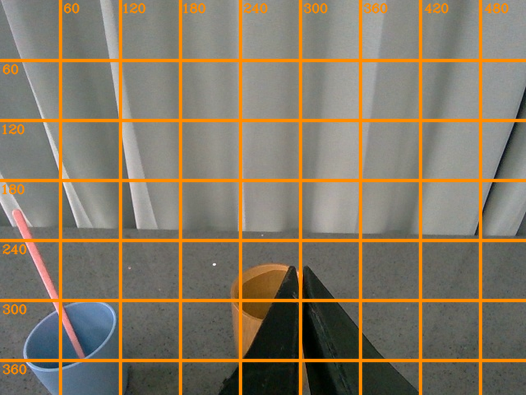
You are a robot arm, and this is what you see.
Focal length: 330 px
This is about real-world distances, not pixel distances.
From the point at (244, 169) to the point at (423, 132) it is 30.9cm.
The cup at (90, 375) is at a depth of 28.9cm.
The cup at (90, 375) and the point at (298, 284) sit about 29.1cm from each other.
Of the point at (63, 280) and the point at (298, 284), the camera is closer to the point at (298, 284).
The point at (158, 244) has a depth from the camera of 60.1cm.
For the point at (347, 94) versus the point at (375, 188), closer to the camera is the point at (347, 94).
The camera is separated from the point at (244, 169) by 56.1cm.
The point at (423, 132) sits 54.6cm from the camera.
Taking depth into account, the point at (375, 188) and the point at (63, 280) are 54.4cm apart.
